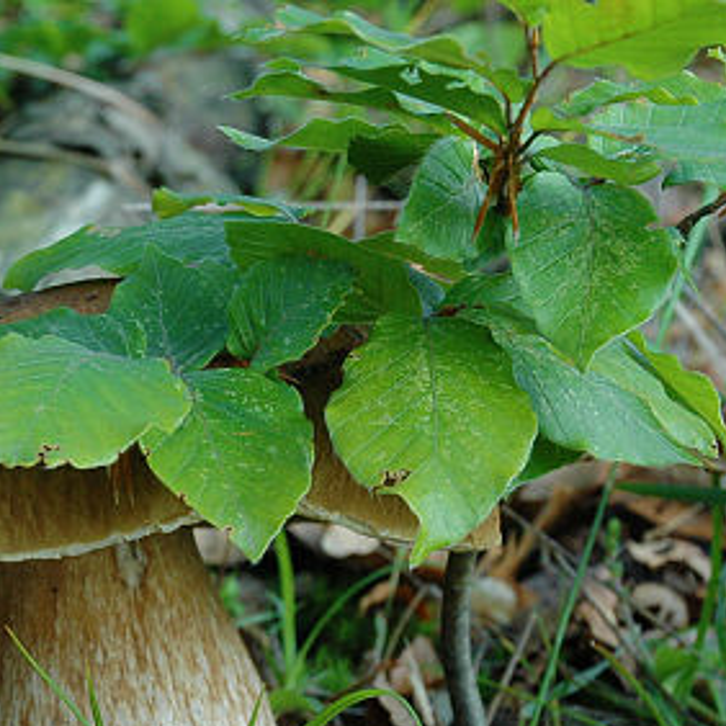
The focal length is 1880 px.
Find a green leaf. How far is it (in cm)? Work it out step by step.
Location: (433, 423)
Edges: (392, 315), (472, 529)
Span in pixels = √((472 - 392)² + (529 - 315)²) = 228 px
Real span ≈ 4.4 cm
Depth = focal length · real span / span in pixels = 1880 · 4.4 / 228 = 36.3 cm
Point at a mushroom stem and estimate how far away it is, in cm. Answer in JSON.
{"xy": [145, 722], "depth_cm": 44.9}
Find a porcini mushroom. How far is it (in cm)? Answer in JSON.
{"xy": [50, 598], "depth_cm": 45.2}
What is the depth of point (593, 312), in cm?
34.9
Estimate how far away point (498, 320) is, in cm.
37.8
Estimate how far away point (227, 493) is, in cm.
35.2
